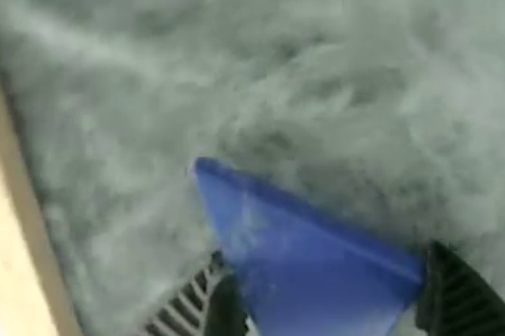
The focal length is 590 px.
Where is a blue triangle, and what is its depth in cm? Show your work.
Pixel: (313, 279)
Edges: (245, 302), (385, 241)
Size in the image = sqrt((385 - 245)^2 + (302 - 241)^2) = 153 px
Real size ≈ 3.0 cm
Depth = focal length * real size / size in the image = 590 * 3.0 / 153 = 11.6 cm
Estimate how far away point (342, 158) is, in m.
0.115
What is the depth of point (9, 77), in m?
0.108
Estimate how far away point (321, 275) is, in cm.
11.5
